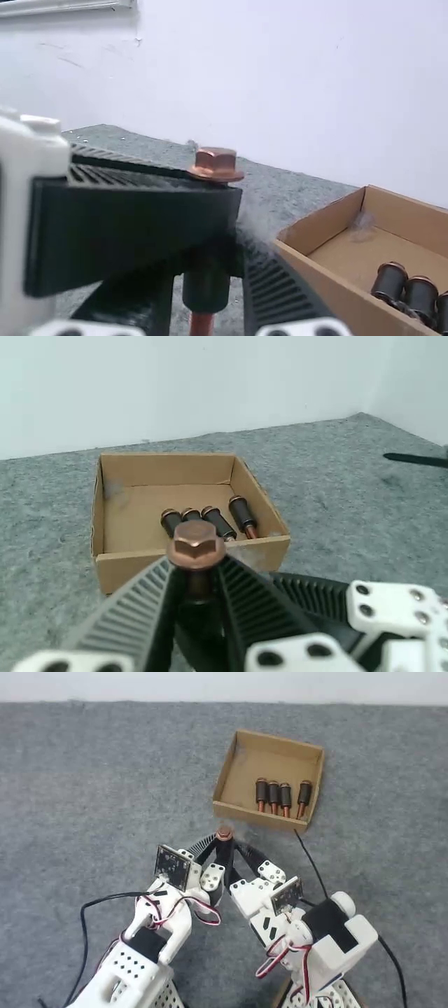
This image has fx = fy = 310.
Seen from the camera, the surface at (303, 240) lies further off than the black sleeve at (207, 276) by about 16.0 centimeters.
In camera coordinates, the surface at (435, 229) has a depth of 27.2 centimeters.
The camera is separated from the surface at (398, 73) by 38.1 centimeters.
